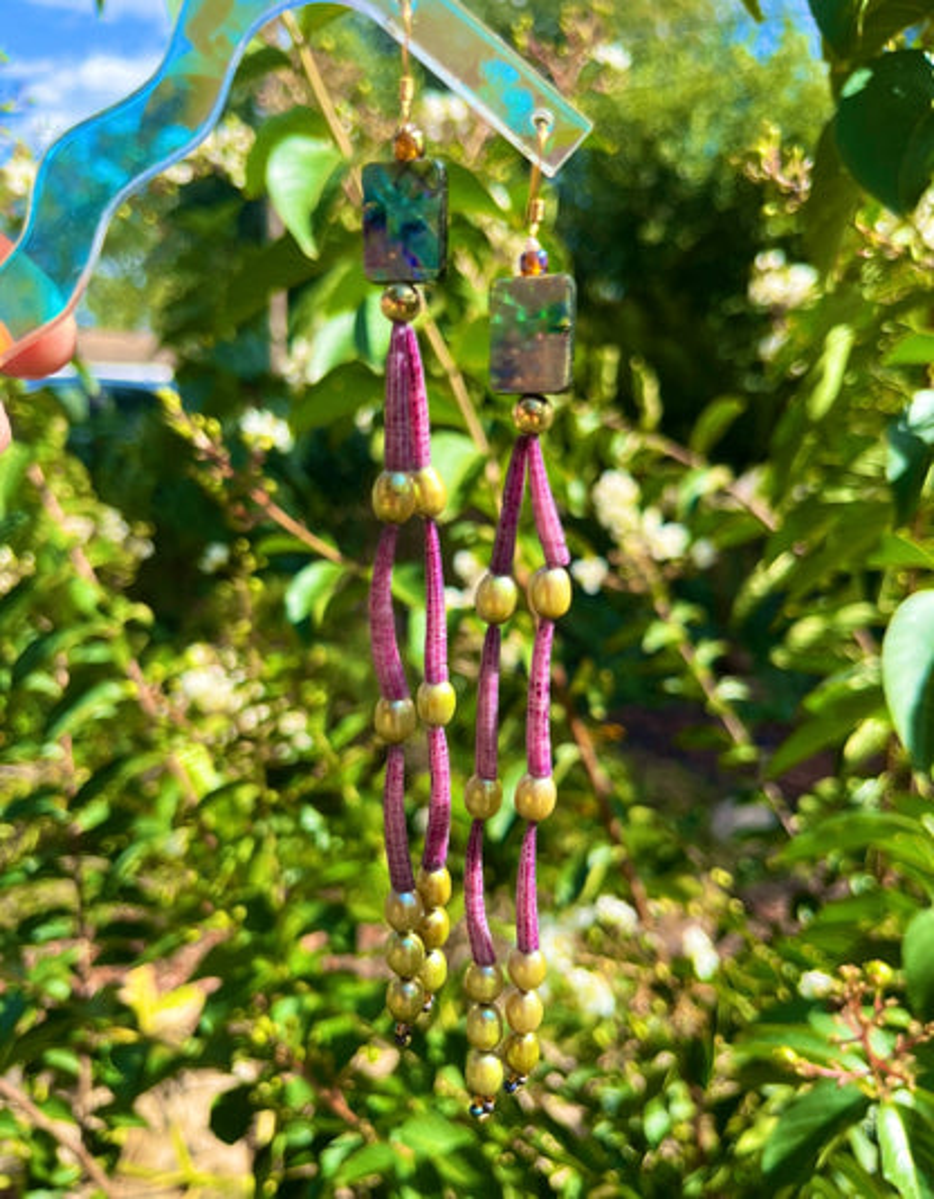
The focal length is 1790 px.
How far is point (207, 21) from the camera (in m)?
0.212
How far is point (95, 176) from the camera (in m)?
0.213
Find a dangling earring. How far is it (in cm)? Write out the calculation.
Pixel: (526, 378)
Edges: (486, 1112), (546, 115)
Size in pixels = √((546 - 486)² + (1112 - 115)²) = 999 px
Physical size ≈ 12.4 cm
Depth = focal length · physical size / size in pixels = 1790 · 12.4 / 999 = 22.2 cm
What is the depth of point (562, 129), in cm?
21.3
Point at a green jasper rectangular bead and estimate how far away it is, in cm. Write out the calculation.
Pixel: (533, 333)
Edges: (524, 394), (539, 275)
Size in pixels = √((539 - 524)² + (394 - 275)²) = 120 px
Physical size ≈ 1.4 cm
Depth = focal length · physical size / size in pixels = 1790 · 1.4 / 120 = 20.9 cm
